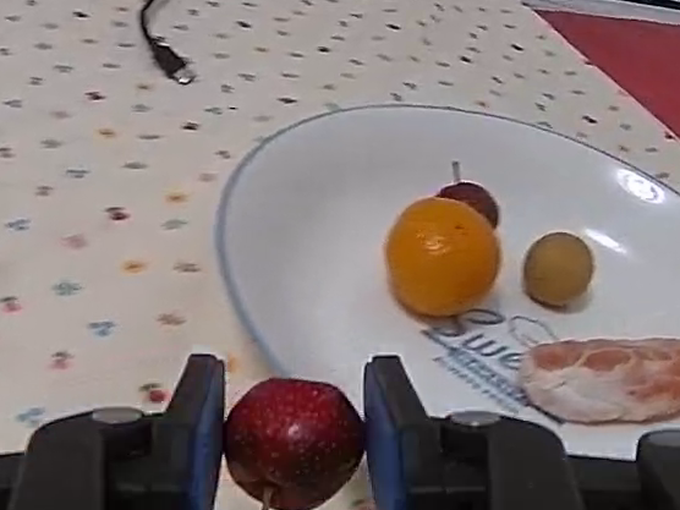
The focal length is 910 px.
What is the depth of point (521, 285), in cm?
32.2
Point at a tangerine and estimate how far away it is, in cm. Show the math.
Position in the image: (440, 252)
Endpoints: (442, 197), (442, 317)
Apparent span = 317 - 197 = 120 px
Physical span ≈ 3.8 cm
Depth = focal length × physical span / apparent span = 910 × 3.8 / 120 = 28.8 cm
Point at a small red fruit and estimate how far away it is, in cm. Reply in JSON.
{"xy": [291, 440], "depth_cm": 13.0}
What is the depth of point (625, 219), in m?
0.34
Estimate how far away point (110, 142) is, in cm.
35.8
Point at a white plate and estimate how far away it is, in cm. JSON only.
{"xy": [311, 202], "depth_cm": 30.8}
